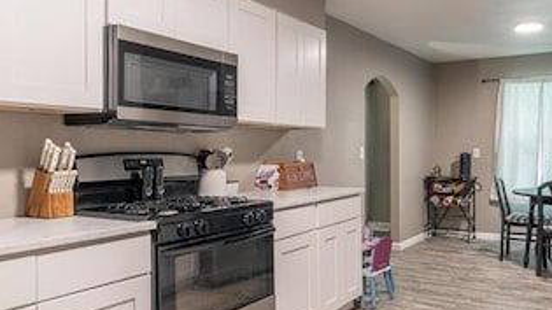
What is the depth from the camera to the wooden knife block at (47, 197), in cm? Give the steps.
Opposite edges: (26, 197), (74, 197)
Physical span parallel to the image plane ≈ 20.2 cm
Span in pixels = 74 − 26 = 48 px
Focal length ≈ 510 px
Depth = focal length × physical span ÷ span in pixels = 510 × 20.2 ÷ 48 = 214.6 cm
